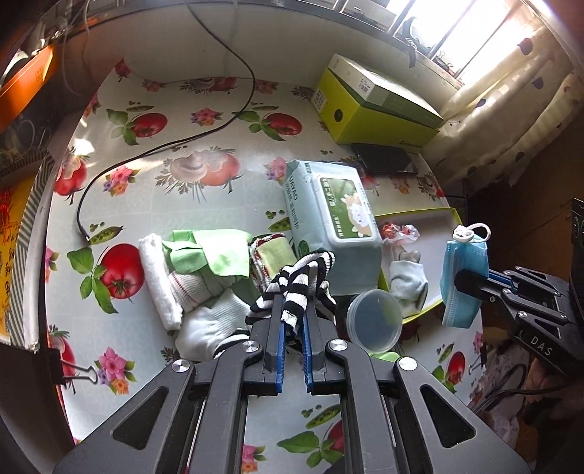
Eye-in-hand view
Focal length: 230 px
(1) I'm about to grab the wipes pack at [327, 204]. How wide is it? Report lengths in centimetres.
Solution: 10.0
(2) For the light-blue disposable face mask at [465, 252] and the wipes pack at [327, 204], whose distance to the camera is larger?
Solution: wipes pack
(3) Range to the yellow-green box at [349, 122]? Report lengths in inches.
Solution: 13.5
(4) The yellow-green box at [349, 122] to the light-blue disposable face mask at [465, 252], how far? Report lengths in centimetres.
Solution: 30.5
